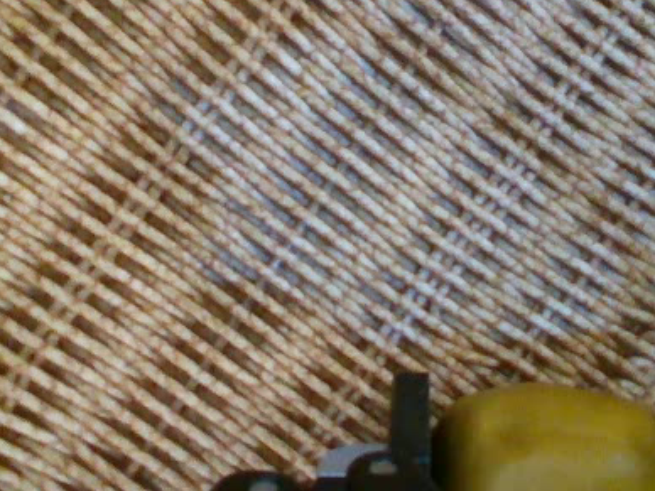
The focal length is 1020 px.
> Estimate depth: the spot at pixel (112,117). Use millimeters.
About 207 mm.
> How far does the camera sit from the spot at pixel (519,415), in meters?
About 0.168 m.
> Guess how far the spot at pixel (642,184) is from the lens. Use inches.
About 8.8 in.
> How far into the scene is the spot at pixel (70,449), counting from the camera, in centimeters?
About 20.9 cm.
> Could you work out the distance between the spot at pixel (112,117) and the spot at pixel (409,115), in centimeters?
About 6.1 cm.
